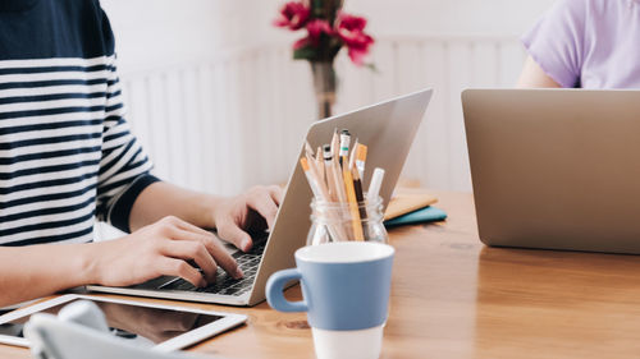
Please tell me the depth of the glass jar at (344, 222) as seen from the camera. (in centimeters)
Approx. 142.2 centimeters
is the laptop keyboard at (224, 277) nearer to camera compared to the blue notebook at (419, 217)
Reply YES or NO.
YES
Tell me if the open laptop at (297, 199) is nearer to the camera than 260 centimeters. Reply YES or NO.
YES
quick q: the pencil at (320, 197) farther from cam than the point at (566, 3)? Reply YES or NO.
NO
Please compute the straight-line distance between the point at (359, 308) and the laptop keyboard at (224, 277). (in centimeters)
Approx. 33.9 centimeters
